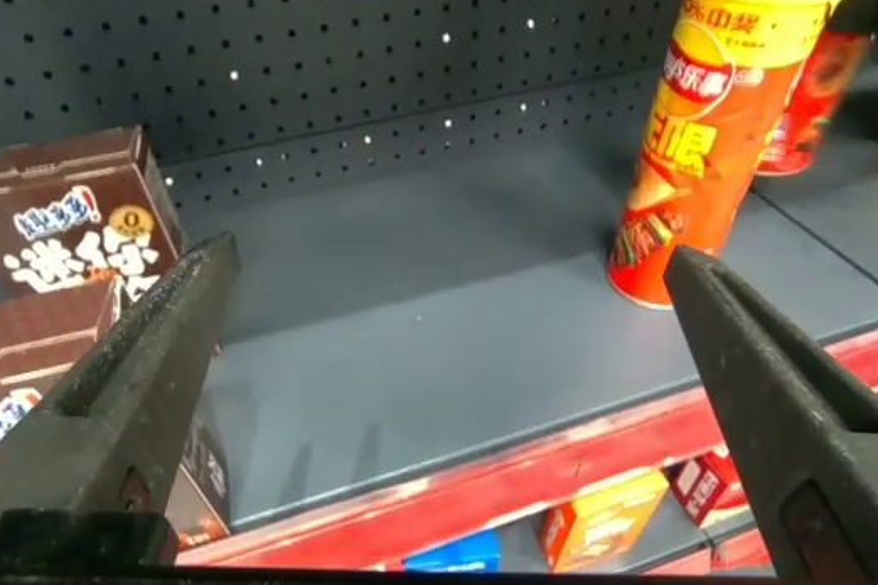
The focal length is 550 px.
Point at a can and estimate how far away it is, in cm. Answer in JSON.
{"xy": [750, 21], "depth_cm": 25.3}
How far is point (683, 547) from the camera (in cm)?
63.9
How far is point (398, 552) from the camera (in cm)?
31.8
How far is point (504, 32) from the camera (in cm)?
46.0
